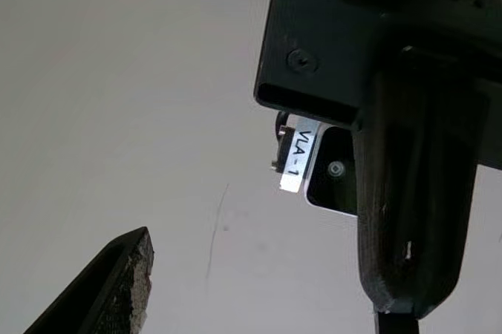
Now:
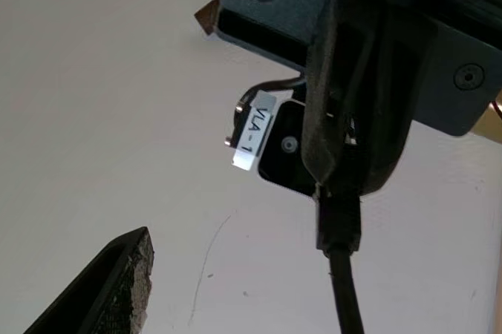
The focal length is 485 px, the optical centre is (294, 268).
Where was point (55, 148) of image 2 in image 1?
[53, 103]
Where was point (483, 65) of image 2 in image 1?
moved
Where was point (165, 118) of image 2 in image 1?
[166, 63]
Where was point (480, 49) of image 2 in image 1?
moved
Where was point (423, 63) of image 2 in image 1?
moved
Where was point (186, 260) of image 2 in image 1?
[198, 216]
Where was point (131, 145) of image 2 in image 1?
[132, 96]
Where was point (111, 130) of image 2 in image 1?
[110, 80]
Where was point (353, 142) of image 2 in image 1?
moved
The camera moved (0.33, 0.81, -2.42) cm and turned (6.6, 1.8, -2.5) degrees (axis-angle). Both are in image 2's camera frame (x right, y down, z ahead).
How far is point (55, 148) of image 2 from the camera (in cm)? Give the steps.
Match in image 1: (53, 103)
Lens distortion: small
Corrected for the turn = (53, 103) rotated by (-6.6, -1.8, 2.5) degrees = (48, 151)
Parallax in x = 48 − 55 = -7 px, too small to triangulate
Depth by eye ≈ 57.6 cm
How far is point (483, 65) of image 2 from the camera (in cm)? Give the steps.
Match in image 1: it moved, so can't triangulate
Depth by eye ≈ 15.9 cm
